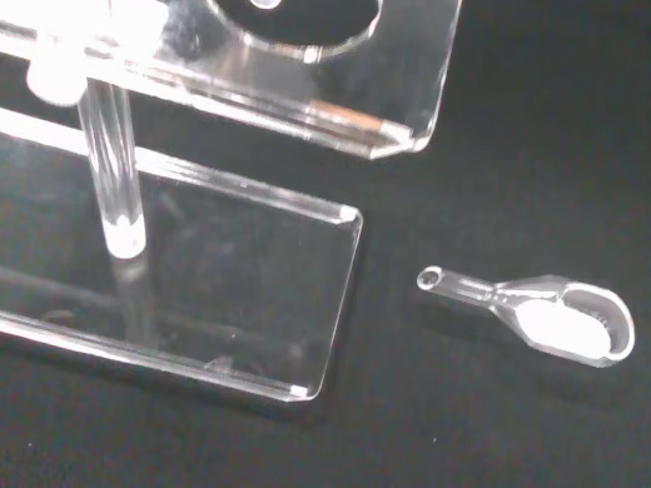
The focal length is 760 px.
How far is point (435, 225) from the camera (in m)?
0.38
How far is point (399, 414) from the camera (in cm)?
33.3
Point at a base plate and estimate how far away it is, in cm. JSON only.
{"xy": [232, 300], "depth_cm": 34.0}
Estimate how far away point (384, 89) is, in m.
0.18
